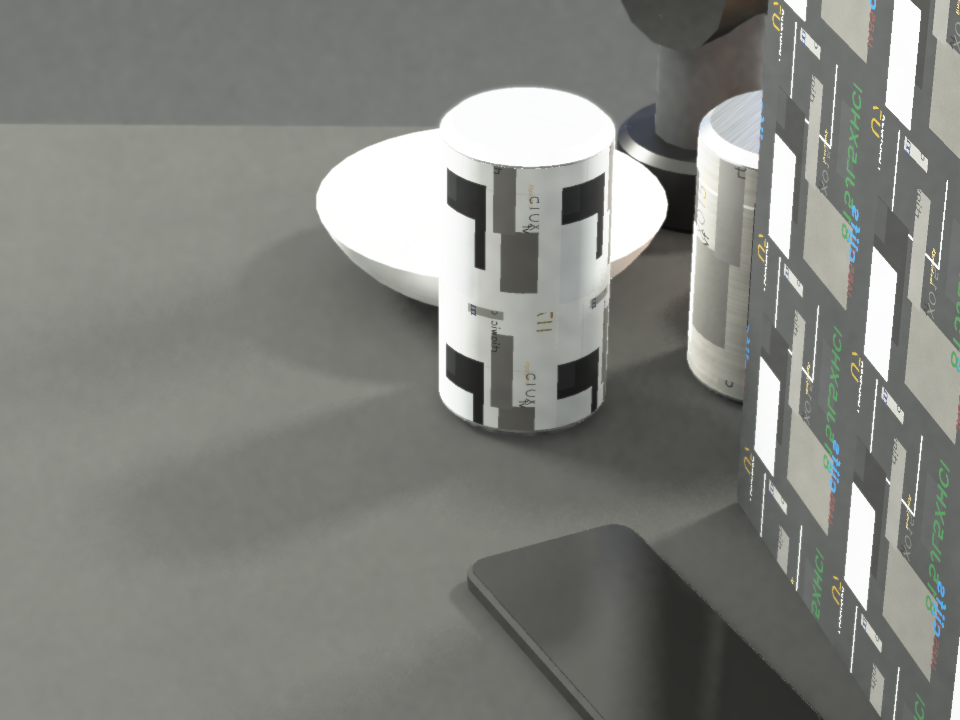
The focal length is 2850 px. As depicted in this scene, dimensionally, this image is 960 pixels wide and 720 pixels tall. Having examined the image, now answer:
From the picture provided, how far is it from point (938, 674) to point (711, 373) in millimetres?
257

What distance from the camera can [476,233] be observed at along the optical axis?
1068mm

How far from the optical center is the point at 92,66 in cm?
311.3

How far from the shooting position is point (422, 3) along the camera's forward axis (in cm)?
327.9

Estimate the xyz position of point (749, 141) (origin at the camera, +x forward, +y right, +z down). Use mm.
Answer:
(1087, 103, -83)

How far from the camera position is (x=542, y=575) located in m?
1.01

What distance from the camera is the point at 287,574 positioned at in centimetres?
102.4

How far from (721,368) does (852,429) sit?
0.18 meters

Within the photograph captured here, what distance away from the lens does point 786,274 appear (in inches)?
38.82

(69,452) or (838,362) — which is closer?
(838,362)

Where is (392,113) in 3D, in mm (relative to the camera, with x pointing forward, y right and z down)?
(3013, -93, -261)

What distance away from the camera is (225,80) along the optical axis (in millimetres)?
3084

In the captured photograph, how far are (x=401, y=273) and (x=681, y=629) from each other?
239mm

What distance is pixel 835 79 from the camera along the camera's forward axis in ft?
3.02

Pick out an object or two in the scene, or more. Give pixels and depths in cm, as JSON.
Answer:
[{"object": "can", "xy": [525, 259], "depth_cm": 106.7}]

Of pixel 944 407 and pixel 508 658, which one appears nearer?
pixel 944 407

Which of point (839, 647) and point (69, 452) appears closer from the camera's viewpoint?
point (839, 647)

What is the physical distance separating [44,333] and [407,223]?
172 mm
